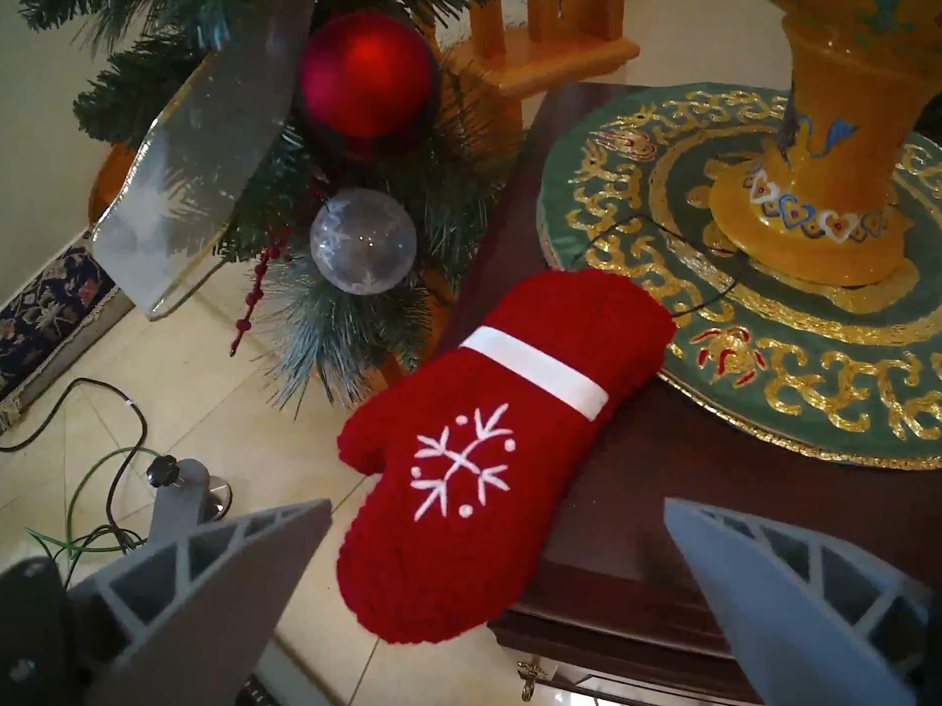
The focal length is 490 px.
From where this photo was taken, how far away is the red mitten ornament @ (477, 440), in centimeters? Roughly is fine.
14 cm
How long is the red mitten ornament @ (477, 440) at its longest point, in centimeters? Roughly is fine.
12 cm
